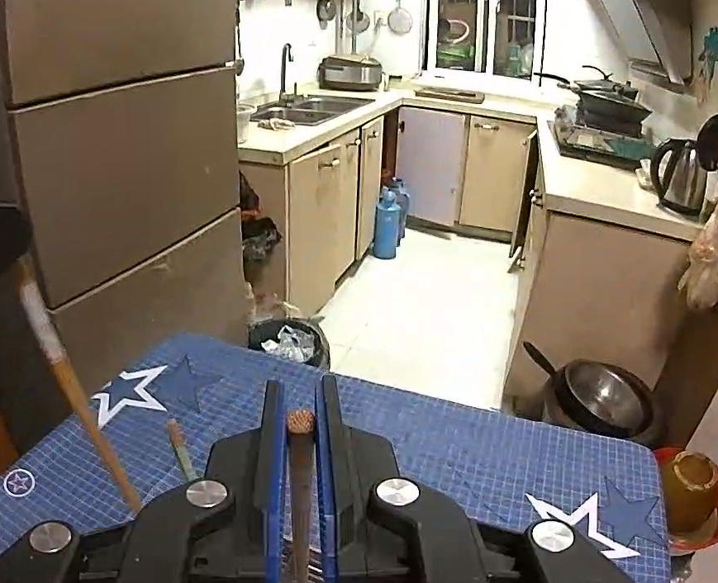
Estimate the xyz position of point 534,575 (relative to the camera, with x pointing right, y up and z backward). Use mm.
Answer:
(30, -46, -71)

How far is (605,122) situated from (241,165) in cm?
136.0

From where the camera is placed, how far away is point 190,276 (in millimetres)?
1080

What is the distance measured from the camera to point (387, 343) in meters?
2.06

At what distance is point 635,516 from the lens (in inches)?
20.19

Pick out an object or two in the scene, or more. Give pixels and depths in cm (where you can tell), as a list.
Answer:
- metal pot [606, 389]: 140.7 cm
- fridge [101, 26]: 66.7 cm
- dark brown chopstick [301, 490]
- bowl [696, 490]: 98.0 cm
- blue star-patterned cloth [464, 442]: 62.9 cm

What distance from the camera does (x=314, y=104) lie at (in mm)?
2306

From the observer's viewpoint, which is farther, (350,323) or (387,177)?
(387,177)

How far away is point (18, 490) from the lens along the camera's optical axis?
477 mm

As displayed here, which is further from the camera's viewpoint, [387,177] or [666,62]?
[387,177]

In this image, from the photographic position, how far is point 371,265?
264.9 cm

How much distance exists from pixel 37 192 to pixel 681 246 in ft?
5.03

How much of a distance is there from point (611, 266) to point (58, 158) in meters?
1.38

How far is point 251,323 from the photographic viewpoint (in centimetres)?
167.6

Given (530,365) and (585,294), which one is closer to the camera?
(585,294)

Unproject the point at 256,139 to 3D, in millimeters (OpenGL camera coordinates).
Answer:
(-344, 519, -1657)

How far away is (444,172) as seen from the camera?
2.84 metres

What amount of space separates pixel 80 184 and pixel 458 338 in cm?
166.3
